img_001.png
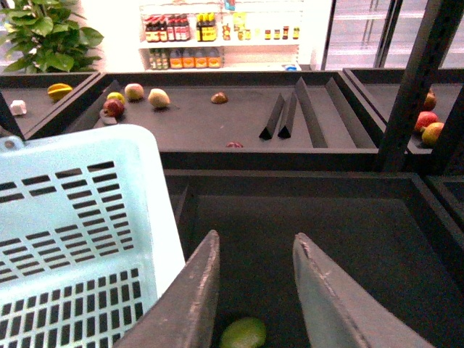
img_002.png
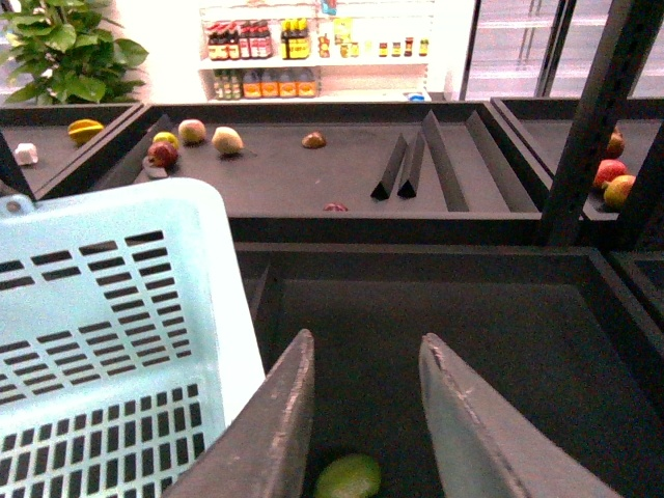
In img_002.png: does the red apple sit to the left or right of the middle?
Left
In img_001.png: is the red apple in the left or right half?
Left
